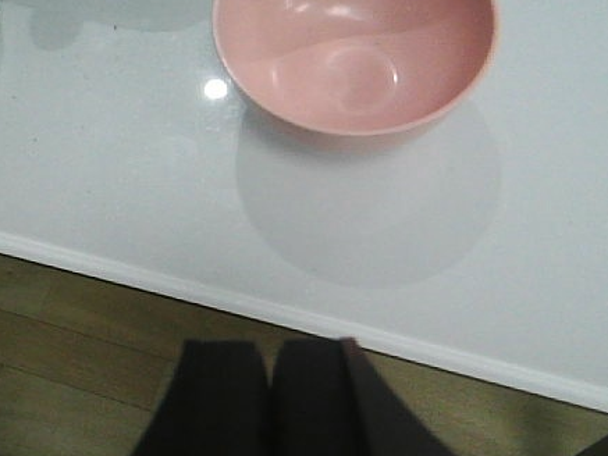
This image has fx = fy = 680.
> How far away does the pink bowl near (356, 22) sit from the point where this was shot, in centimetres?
It's 38.5 cm away.
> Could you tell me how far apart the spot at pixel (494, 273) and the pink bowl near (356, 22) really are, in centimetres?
About 15.7 cm apart.
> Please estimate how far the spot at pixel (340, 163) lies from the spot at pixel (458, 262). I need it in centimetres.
roughly 7.8 cm
